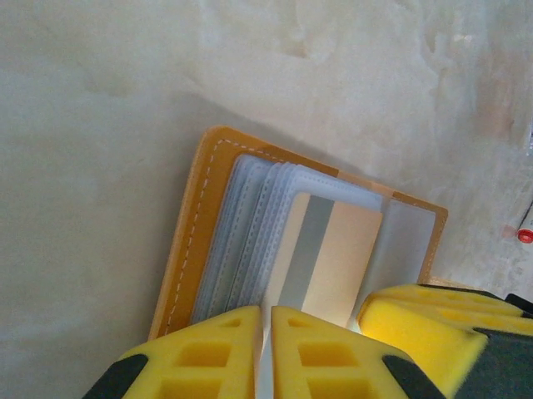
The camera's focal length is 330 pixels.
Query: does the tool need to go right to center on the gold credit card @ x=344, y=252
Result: yes
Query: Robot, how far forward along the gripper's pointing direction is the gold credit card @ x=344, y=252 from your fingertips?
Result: 2.3 cm
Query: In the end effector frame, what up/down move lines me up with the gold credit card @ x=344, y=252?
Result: up 0.8 cm
